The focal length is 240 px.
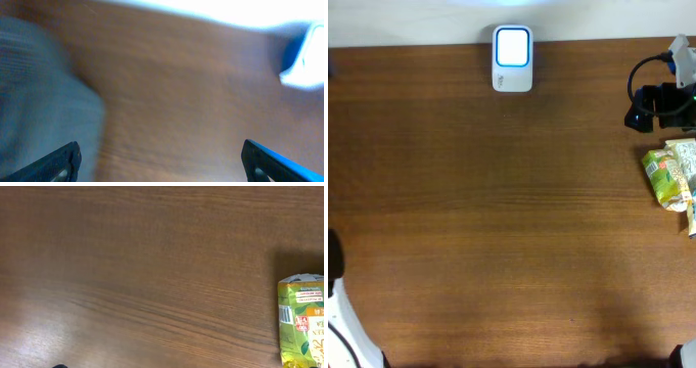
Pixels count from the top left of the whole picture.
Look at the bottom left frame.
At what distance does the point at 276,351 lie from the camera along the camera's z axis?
11.20 inches

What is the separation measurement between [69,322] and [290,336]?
33.3 centimetres

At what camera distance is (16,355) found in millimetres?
458

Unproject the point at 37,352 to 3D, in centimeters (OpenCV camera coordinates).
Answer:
(-21.8, 13.5, 43.8)

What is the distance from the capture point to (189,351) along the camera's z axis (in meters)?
0.329

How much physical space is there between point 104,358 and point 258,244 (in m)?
0.286

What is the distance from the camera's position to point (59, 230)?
1.319 feet

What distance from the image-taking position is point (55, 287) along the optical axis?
412 millimetres

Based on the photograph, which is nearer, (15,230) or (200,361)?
(200,361)

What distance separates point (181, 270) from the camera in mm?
327

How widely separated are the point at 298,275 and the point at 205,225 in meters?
0.128

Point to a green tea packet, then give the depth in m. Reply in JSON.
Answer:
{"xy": [310, 333], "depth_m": 0.218}

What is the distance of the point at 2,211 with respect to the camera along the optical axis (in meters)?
0.448

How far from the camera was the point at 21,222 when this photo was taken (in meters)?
0.432

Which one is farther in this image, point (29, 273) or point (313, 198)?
point (29, 273)

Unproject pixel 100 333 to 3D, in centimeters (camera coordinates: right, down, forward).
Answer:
(-9.4, 8.8, 38.3)

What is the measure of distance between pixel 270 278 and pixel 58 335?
0.348 metres

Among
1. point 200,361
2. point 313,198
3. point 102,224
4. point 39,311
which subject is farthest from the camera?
point 39,311
